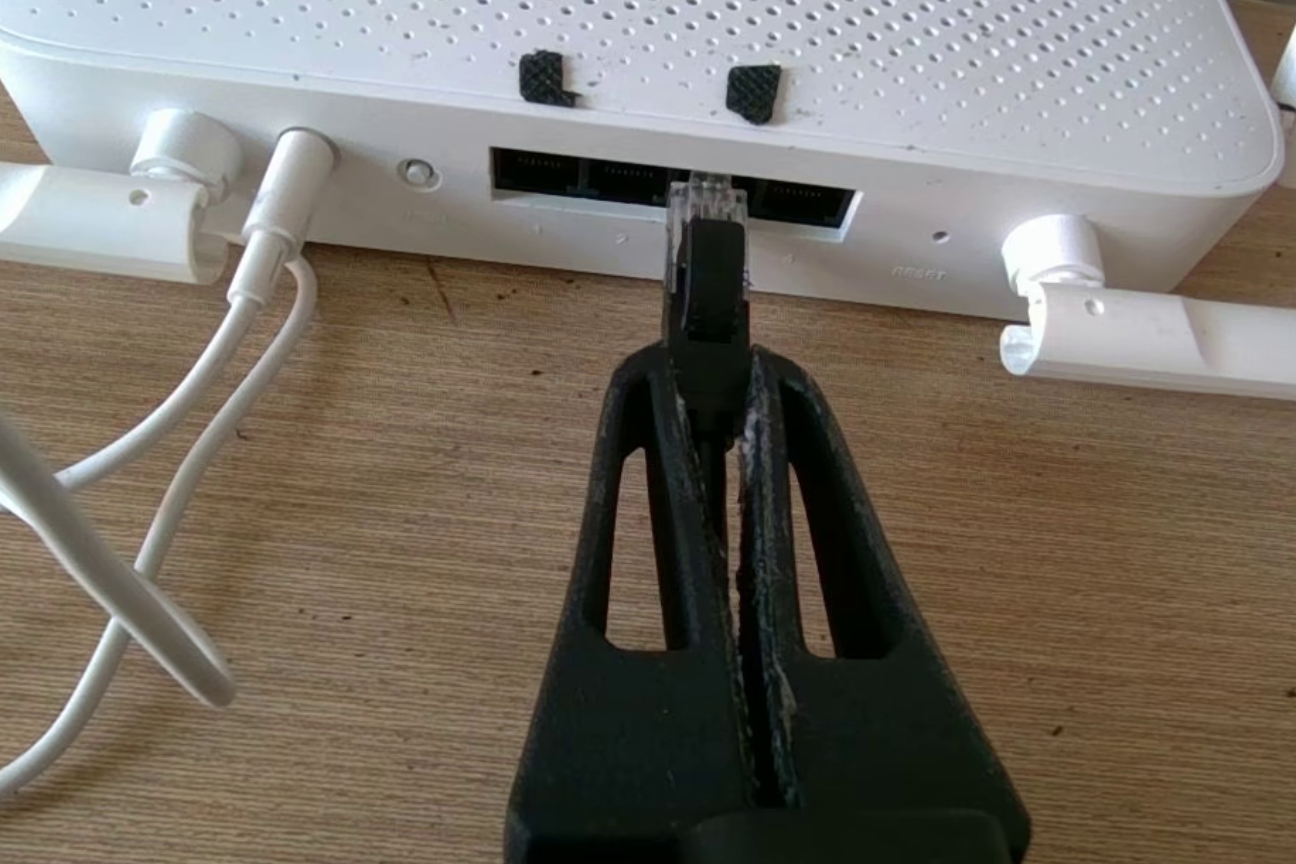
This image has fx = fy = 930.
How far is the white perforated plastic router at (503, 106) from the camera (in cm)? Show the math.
Physical size ≈ 18.9 cm
Endpoints: (19, 106), (1274, 106)
Size in the image = 1274 − 19 = 1255 px
Distance = focal length × physical size / size in the image = 930 × 18.9 / 1255 = 14.0 cm
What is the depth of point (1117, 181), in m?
0.13
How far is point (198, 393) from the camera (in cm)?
11.5
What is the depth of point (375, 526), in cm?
13.0
